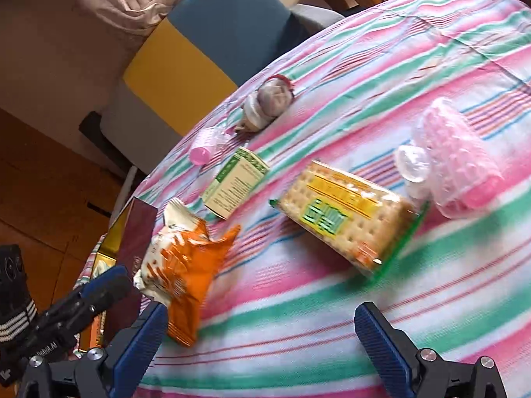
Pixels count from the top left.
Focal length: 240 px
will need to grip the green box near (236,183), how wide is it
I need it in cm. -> 3.9
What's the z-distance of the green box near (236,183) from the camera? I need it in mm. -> 233
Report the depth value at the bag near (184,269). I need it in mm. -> 191
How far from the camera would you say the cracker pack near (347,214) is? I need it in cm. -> 13.1
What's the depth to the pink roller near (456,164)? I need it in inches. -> 3.2
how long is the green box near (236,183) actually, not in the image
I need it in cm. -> 7.1
